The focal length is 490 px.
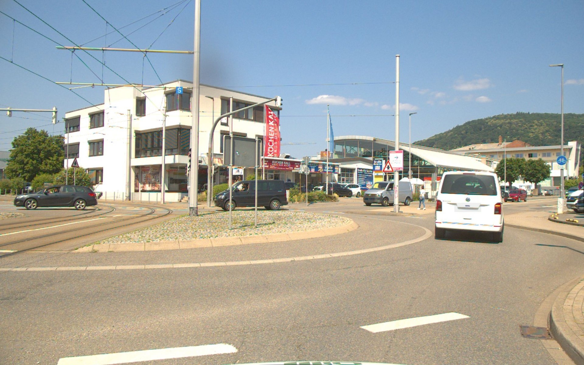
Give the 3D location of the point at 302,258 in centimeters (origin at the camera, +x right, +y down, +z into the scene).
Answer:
(11, 153, 1001)

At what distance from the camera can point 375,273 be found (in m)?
8.59

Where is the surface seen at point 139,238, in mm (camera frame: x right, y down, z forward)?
(-3910, 1390, 12207)

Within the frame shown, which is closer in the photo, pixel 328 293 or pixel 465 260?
pixel 328 293

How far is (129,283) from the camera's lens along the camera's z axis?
7387 millimetres

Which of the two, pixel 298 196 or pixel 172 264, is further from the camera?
pixel 298 196

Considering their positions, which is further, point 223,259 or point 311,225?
point 311,225

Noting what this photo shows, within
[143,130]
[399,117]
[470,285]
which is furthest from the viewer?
[143,130]

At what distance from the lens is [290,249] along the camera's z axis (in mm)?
11131

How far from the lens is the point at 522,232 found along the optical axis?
17.3 m

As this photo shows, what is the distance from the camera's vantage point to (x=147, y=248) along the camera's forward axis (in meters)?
11.2

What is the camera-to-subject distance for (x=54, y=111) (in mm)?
35420

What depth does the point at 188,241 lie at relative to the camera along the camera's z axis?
459 inches

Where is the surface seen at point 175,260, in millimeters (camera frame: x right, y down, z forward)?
(-2362, 1502, 9565)

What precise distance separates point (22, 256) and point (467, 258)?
9.49 metres

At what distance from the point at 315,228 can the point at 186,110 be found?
1462 inches

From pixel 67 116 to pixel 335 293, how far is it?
71.0m

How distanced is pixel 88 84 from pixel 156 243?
44.6ft

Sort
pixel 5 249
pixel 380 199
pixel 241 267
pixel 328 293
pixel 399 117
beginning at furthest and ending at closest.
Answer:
1. pixel 380 199
2. pixel 399 117
3. pixel 5 249
4. pixel 241 267
5. pixel 328 293

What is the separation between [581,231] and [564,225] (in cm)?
267

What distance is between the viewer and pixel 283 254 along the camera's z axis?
10407 mm

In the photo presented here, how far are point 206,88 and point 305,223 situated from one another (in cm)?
3711

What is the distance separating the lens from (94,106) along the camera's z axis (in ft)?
208
